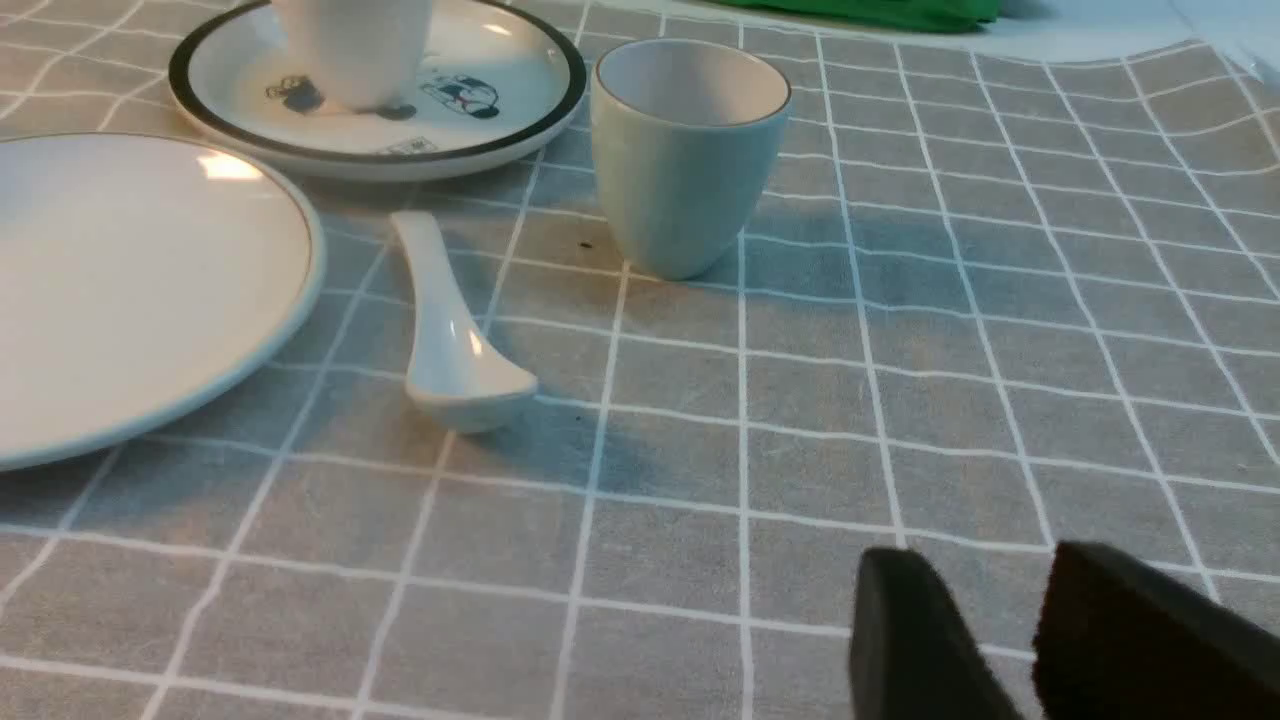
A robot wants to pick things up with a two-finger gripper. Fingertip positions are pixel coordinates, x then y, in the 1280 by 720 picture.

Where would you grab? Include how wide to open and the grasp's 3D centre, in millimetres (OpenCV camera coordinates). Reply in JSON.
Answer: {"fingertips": [[377, 334], [495, 310]], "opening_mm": 44, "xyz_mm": [-80, -20, 332]}

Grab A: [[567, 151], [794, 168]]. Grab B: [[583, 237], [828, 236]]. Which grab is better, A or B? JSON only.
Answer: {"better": "A", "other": "misses"}

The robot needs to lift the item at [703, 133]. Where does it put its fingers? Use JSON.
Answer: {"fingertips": [[567, 135], [796, 168]]}

